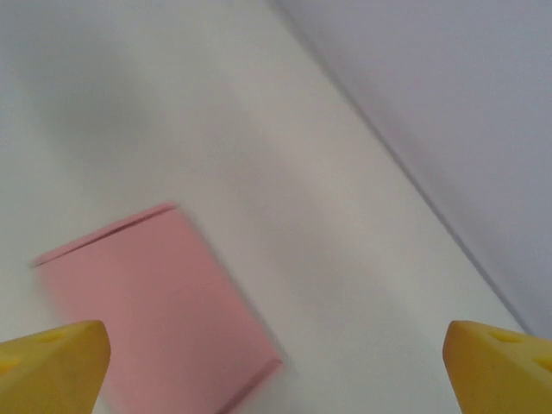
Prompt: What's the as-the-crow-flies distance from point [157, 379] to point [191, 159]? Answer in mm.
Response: Around 207 mm, point to point.

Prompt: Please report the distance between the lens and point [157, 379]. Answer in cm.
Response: I'd estimate 24.1 cm.

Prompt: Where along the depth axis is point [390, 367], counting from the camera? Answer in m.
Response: Roughly 0.335 m from the viewpoint.

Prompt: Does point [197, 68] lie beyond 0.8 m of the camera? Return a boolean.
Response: false

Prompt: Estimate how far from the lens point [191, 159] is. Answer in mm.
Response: Point [191, 159] sits about 352 mm away.

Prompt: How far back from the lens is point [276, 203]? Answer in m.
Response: Close to 0.374 m.

